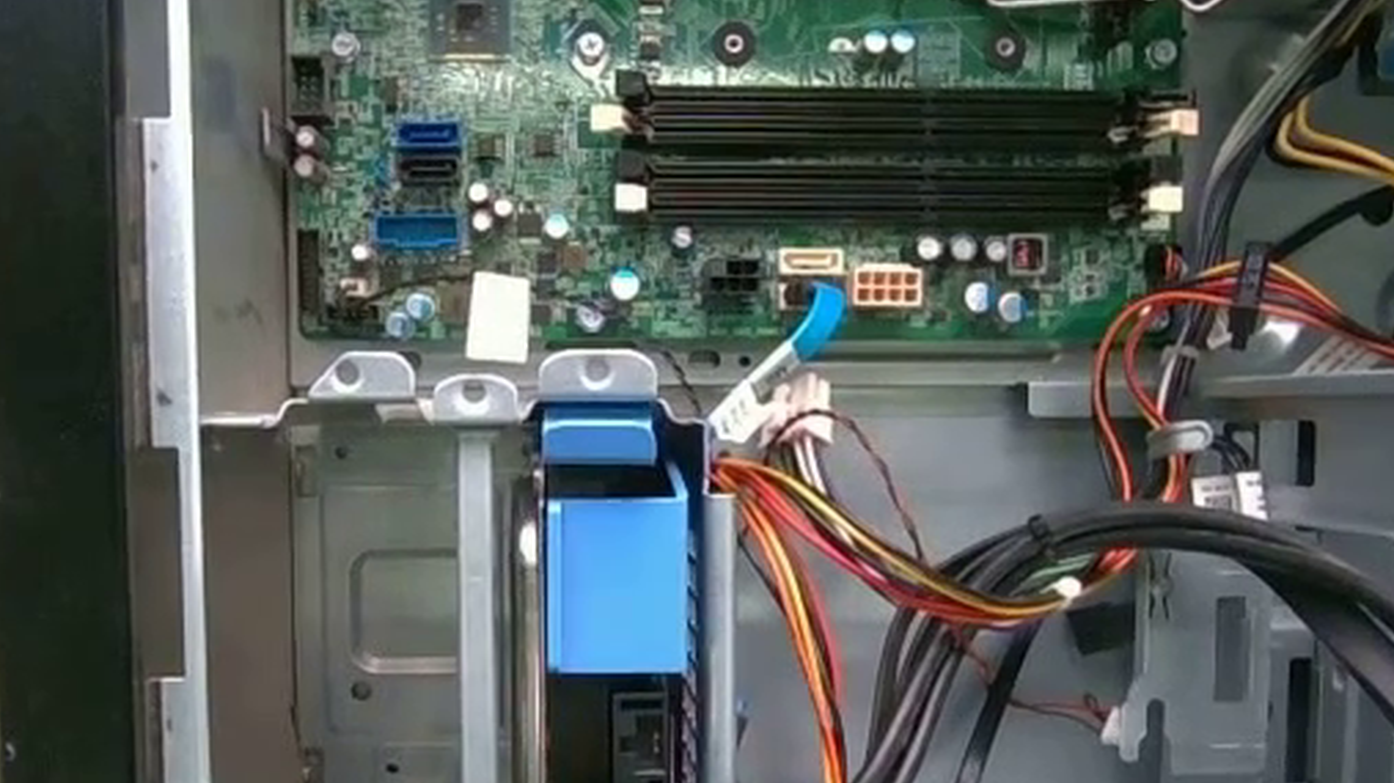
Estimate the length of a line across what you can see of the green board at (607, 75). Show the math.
Actual size ≈ 24.1 cm
Edges: (295, 75), (1178, 75)
Apparent size = 1178 - 295 = 883 px
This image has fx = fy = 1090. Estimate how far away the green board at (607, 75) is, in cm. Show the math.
Distance = focal length * actual size / apparent size = 1090 * 24.1 / 883 = 29.7 cm
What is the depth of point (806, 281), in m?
0.295
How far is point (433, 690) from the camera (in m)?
0.318
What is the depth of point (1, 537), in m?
0.142
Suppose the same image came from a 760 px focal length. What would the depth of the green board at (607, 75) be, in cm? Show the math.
Distance = focal length * actual size / apparent size = 760 * 24.1 / 883 = 20.7 cm
